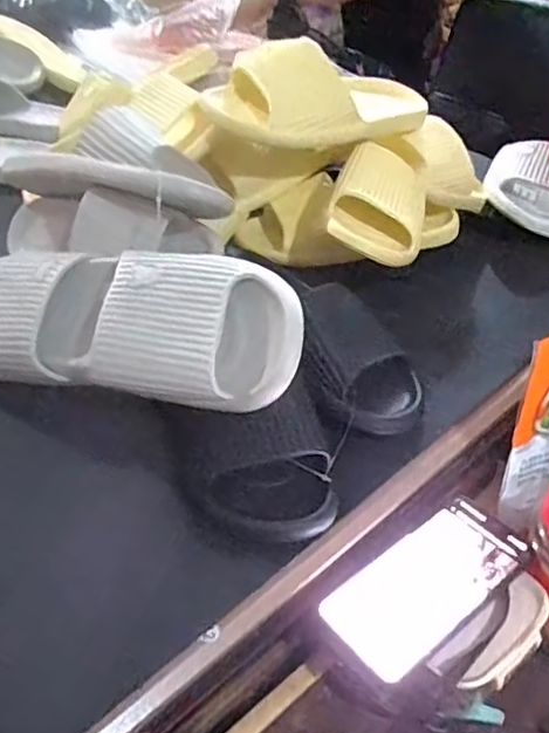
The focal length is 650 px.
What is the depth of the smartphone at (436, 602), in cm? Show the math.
Edges: (348, 652), (500, 523)
True size across the view ≈ 14.4 cm
Size in pixels = √((500 - 348)² + (652 - 523)²) = 199 px
Depth = focal length · true size / size in pixels = 650 · 14.4 / 199 = 47.0 cm
